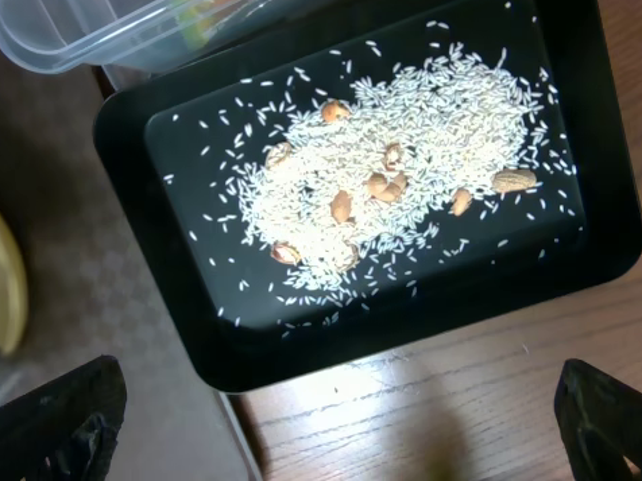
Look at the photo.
Gripper needs to go left or right to reach the black tray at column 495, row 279? Return JSON.
Answer: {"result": "right"}
How far past the fingertips, in the pointing direction, is the black tray, in centimeters? Return JSON.
Answer: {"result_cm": 17.8}
